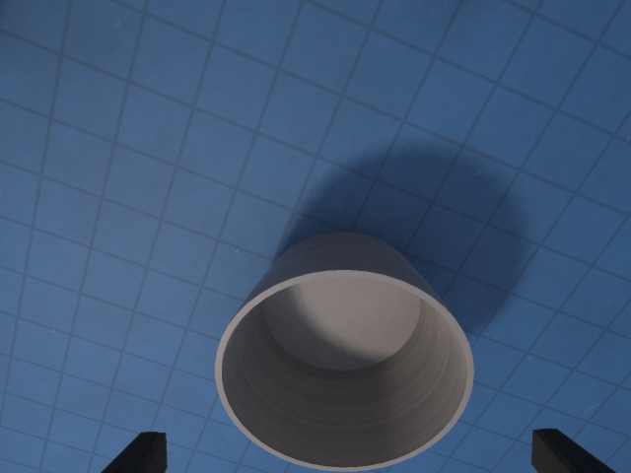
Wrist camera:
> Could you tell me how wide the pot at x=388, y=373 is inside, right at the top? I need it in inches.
4.3
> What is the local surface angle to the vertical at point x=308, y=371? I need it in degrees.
14
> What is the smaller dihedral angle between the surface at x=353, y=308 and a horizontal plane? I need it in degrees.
0
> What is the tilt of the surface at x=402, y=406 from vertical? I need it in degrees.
12
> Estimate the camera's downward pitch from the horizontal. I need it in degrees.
64
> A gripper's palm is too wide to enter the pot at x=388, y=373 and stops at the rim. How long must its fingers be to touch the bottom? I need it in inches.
2.3
